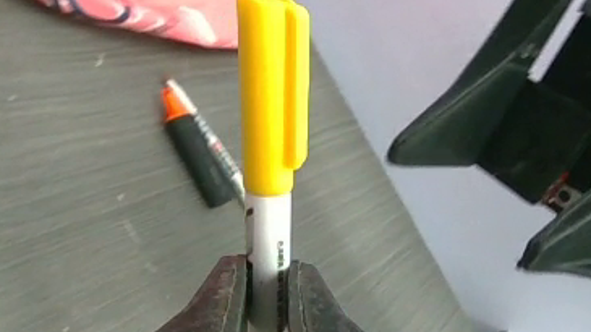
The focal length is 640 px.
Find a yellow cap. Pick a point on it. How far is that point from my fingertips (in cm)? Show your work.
Where the fingertips would meet: pixel (261, 275), depth: about 14.9 cm
Yellow cap: pixel (272, 21), depth: about 11.9 cm
Ahead = object depth - fingertip depth = 11.9 - 14.9 = -3.0 cm
Right of the fingertips: about 0.3 cm
Down from the fingertips: about -5.1 cm
Total distance = sqrt(ahead^2 + right^2 + down^2) = sqrt((-3.0)^2 + 0.3^2 + (-5.1)^2) = 5.9 cm
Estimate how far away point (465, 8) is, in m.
0.69
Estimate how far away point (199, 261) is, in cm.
44.8
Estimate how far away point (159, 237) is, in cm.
42.9
